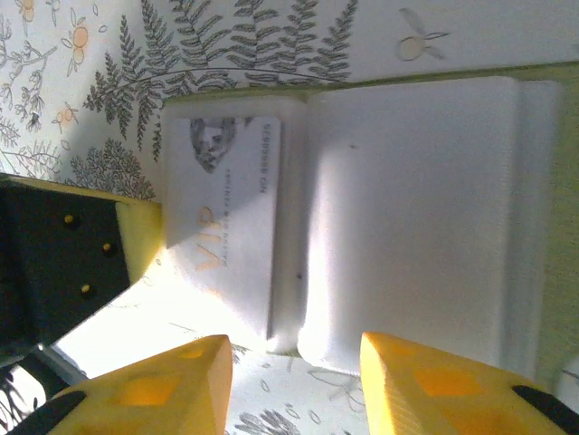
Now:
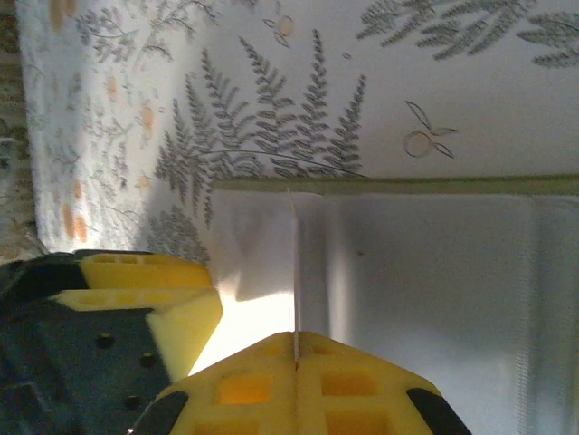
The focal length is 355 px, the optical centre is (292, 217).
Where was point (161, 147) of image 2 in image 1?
[98, 72]
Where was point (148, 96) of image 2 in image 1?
[85, 13]
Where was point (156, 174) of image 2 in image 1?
[86, 105]
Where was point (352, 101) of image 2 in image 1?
[344, 10]
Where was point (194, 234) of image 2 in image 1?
[135, 169]
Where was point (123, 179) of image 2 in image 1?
[34, 116]
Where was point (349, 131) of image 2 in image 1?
[339, 41]
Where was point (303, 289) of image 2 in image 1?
[281, 202]
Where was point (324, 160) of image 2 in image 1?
[309, 71]
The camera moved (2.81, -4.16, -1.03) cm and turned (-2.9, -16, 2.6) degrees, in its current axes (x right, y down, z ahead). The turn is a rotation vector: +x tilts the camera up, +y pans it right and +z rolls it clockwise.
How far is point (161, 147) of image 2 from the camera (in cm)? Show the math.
Same point in image 1: (98, 72)
Lens distortion: small
With the camera's turn undone = (98, 72) rotated by (2.9, 16, -2.6) degrees = (204, 73)
Shift in y = 73 − 147 = -74 px
Pixels from centre = 73 − 217 = -144 px
Depth = (focal length × move down − pixels from centre × move ahead) / shift = (355 × (-4.16) − (-144) × (-1.03)) / (-74) = (-1476.8 − 148.32) / (-74) = -1625.12 / (-74) = 22.0 cm
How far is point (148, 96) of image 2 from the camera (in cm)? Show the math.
Same point in image 1: (85, 13)
Lens distortion: small
With the camera's turn undone = (85, 13) rotated by (2.9, 16, -2.6) degrees = (190, 20)
Shift in y = 20 − 96 = -76 px
Pixels from centre = 20 − 217 = -197 px
Depth = (focal length × move down − pixels from centre × move ahead) / shift = (355 × (-4.16) − (-197) × (-1.03)) / (-76) = (-1476.8 − 202.91) / (-76) = -1679.71 / (-76) = 22.1 cm
